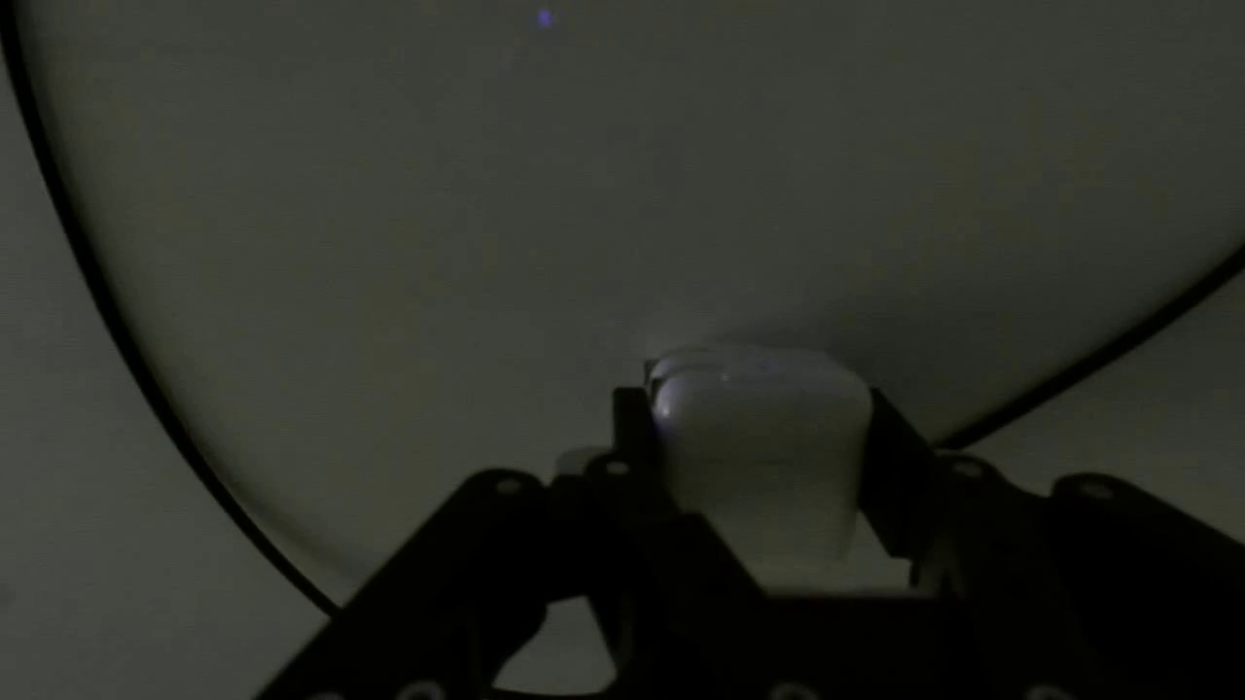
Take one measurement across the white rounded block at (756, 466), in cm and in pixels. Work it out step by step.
Actual size ~ 4.1 cm
Endpoints: (664, 461), (861, 473)
Size in the image = sqrt((861 - 664)**2 + (473 - 461)**2) = 197 px
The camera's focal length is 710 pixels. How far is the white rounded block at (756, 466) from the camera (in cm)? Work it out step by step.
Depth = focal length * actual size / size in the image = 710 * 4.1 / 197 = 14.8 cm
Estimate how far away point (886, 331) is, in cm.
17.9
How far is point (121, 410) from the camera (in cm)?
19.2
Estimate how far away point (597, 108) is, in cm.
15.8
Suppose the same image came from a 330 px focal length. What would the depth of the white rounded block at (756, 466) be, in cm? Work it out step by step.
Depth = focal length * actual size / size in the image = 330 * 4.1 / 197 = 6.9 cm
